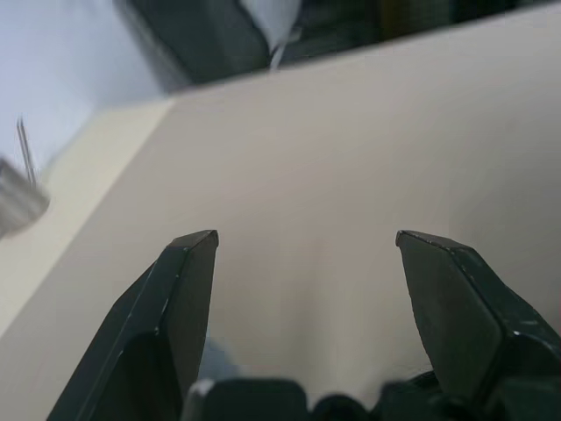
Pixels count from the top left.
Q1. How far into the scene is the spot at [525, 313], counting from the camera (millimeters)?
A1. 61 mm

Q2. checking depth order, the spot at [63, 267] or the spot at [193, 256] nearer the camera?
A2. The spot at [193, 256]

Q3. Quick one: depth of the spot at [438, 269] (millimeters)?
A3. 78 mm

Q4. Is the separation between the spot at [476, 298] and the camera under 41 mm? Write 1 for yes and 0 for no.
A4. 0

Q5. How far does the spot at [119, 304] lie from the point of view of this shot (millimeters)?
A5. 63 mm

